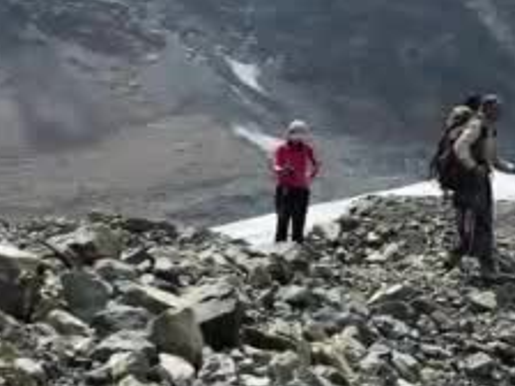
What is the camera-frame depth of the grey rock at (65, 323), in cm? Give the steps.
Edges: (50, 310), (91, 335)
True size across the view: about 31.1 cm
Size in the image = sqrt((91 - 50)^2 + (335 - 310)^2) = 48 px
Focal length: about 1370 px
Depth = focal length * true size / size in the image = 1370 * 31.1 / 48 = 887.6 cm
